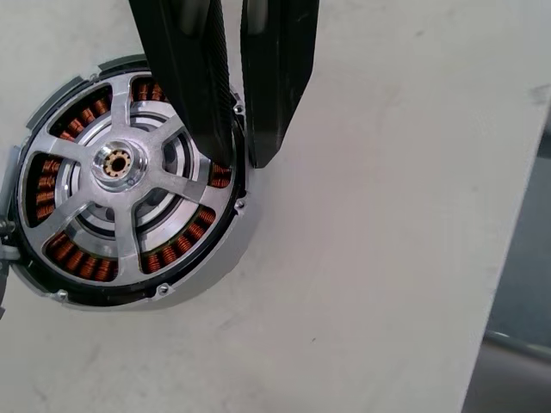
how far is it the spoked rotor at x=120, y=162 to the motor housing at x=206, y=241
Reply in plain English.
I get 3.8 centimeters.
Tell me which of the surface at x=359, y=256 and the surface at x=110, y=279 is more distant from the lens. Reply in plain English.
It's the surface at x=359, y=256.
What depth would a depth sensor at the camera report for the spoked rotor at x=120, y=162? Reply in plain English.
Depth: 10.5 centimeters.
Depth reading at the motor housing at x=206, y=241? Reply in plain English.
The depth is 10.0 centimeters.
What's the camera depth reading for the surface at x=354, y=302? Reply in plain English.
About 13.3 centimeters from the camera.
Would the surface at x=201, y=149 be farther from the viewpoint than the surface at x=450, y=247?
no
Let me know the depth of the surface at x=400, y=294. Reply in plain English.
Looks like 12.9 centimeters.
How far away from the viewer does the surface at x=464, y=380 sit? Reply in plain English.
About 12.4 centimeters.
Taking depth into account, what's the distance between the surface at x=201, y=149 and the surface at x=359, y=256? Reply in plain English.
That's roughly 7.7 centimeters.
